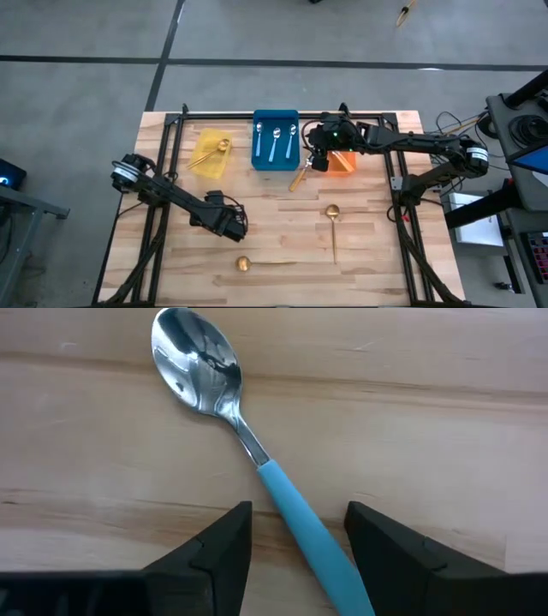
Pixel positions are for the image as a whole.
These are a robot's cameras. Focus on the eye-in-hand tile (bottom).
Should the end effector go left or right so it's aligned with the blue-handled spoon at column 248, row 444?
Left
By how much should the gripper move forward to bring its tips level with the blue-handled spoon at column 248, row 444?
About 0.7 centimetres
